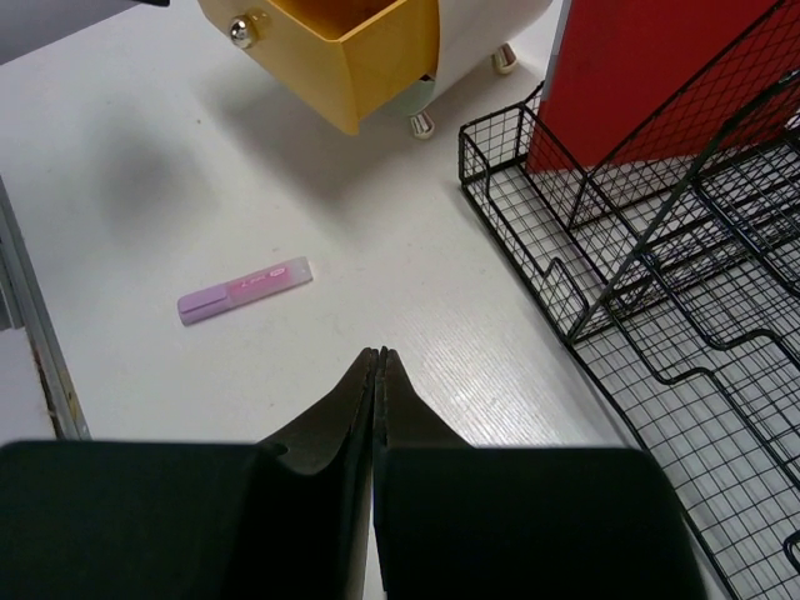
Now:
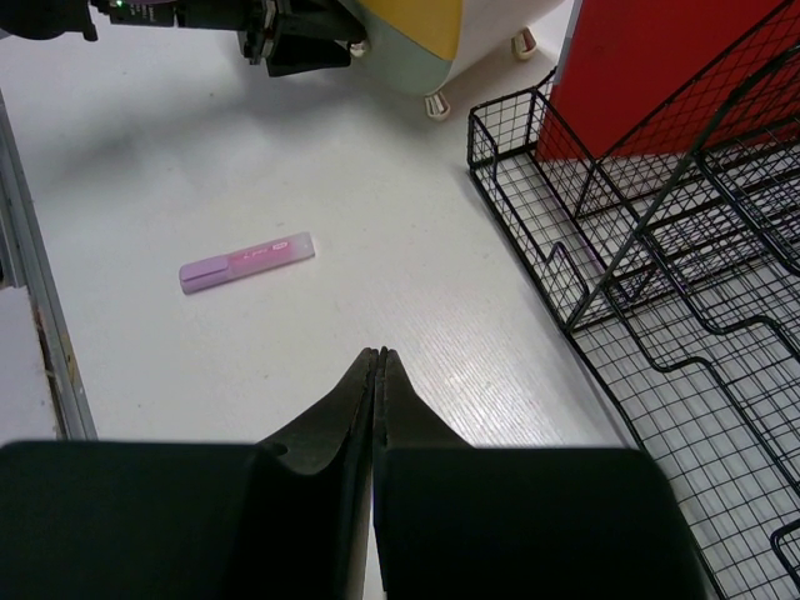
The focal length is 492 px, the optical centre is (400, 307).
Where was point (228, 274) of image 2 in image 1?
[227, 303]
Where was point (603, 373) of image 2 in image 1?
[606, 383]
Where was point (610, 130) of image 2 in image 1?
[598, 141]
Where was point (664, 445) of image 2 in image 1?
[671, 452]
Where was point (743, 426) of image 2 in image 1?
[746, 429]
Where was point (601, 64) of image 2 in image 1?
[587, 79]
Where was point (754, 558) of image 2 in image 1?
[766, 559]
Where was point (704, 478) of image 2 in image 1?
[712, 482]
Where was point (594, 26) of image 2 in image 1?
[579, 44]
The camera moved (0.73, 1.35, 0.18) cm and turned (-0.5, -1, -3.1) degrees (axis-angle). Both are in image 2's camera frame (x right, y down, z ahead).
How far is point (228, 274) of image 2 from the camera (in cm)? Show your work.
Match in image 1: (227, 303)
Lens distortion: small
Corrected for the turn = (227, 303) rotated by (0.5, 1, 3.1) degrees = (237, 290)
Shift in y = 290 − 274 = 16 px
Pixels from centre = 290 − 307 = -17 px
Depth = (focal length × move down − pixels from centre × move ahead) / shift = (492 × 1.35 − (-17) × 0.18) / 16 = (664.2 − (-3.06)) / 16 = 667.26 / 16 = 41.7 cm
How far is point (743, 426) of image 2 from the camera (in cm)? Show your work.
Match in image 1: (746, 429)
Lens distortion: small
Corrected for the turn = (746, 429) rotated by (0.5, 1, 3.1) degrees = (751, 445)
Shift in y = 445 − 426 = 19 px
Pixels from centre = 445 − 307 = 138 px
Depth = (focal length × move down − pixels from centre × move ahead) / shift = (492 × 1.35 − 138 × 0.18) / 19 = (664.2 − 24.84) / 19 = 639.36 / 19 = 33.7 cm
